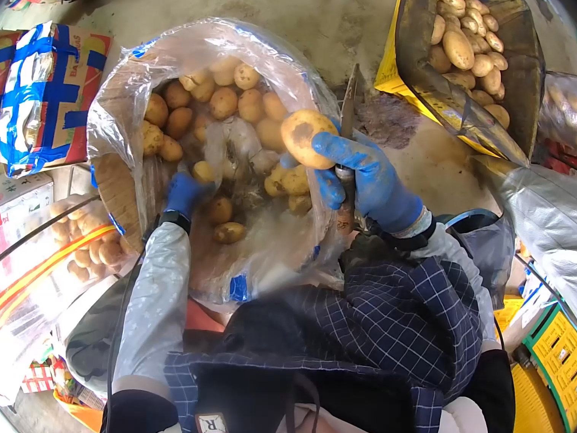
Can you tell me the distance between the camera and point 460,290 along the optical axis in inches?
8.89

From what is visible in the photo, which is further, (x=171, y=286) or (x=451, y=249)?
(x=171, y=286)

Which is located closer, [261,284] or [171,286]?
[171,286]

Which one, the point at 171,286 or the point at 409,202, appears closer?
the point at 409,202

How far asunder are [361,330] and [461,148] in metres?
0.610

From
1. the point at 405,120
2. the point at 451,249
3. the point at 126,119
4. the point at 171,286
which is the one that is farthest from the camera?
the point at 405,120

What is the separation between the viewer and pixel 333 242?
0.400m

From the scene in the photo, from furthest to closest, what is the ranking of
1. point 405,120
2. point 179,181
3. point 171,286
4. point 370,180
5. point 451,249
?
1. point 405,120
2. point 179,181
3. point 171,286
4. point 451,249
5. point 370,180

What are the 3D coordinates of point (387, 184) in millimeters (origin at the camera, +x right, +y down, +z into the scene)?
(99, -32, 220)

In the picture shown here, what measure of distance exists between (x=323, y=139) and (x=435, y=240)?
183 mm

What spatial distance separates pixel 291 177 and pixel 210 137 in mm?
206

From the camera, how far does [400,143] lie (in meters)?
0.532

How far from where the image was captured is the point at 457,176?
1.851 feet

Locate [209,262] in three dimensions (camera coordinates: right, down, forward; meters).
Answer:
(-0.166, 0.096, 0.469)

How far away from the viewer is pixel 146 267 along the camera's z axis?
301 millimetres

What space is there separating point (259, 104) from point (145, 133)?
0.838ft

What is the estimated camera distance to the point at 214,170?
1.657ft

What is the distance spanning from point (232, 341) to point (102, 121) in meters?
0.455

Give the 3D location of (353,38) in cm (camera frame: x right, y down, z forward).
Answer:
(16.4, -44.3, 44.0)

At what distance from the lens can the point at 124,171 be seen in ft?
1.242

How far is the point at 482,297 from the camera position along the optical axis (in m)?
0.215

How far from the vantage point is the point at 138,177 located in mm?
401

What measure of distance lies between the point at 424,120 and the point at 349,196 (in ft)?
1.413
